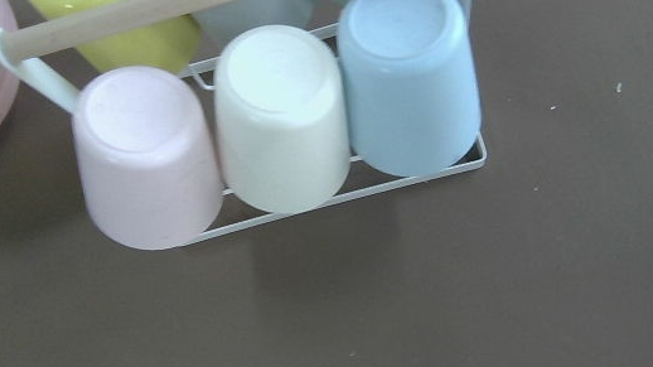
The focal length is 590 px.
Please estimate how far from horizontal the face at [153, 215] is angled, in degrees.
75°
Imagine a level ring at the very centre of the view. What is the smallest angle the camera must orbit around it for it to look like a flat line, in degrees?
73°
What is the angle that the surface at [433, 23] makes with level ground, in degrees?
7°
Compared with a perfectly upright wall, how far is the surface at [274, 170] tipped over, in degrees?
18°
